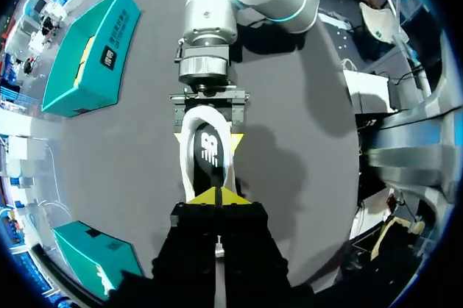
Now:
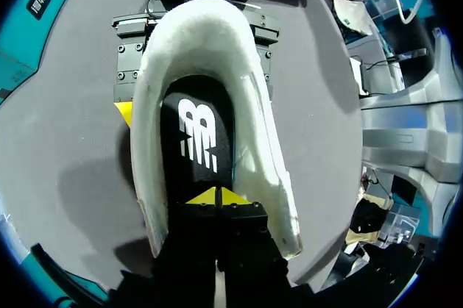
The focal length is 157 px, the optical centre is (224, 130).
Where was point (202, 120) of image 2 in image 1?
[211, 142]
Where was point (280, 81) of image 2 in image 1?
[268, 118]
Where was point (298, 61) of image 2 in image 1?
[285, 101]
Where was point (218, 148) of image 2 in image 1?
[218, 156]
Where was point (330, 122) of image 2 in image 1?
[314, 144]
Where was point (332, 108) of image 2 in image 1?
[317, 133]
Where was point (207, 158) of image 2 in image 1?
[213, 160]
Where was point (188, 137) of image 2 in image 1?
[205, 149]
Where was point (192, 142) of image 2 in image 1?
[207, 152]
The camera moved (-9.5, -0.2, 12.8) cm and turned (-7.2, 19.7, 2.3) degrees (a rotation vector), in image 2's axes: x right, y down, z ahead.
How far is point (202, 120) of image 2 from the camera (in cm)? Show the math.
Match in image 1: (211, 142)
Lens distortion: small
Corrected for the turn = (211, 142) rotated by (7.2, -19.7, -2.3) degrees = (153, 124)
Shift in x = 153 - 202 = -49 px
Pixels from centre = 153 - 224 = -71 px
Depth = (focal length × move right - pixels from centre × move ahead) / shift = (157 × (-9.5) - (-71) × 12.8) / (-49) = (-1491.5 - (-908.8)) / (-49) = -582.7 / (-49) = 11.9 cm
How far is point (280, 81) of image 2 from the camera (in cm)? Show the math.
Match in image 1: (268, 118)
Lens distortion: too large to triangulate
Depth ≈ 18.8 cm
